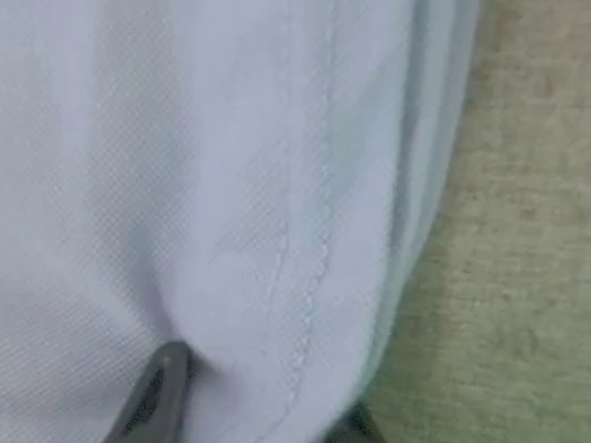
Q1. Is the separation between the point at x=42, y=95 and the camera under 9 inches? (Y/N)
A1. Y

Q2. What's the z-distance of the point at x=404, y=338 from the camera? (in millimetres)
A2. about 87 millimetres

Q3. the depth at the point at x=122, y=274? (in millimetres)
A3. about 95 millimetres

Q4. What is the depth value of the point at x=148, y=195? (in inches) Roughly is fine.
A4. about 4 inches

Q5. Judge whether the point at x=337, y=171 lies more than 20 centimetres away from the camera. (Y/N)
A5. N

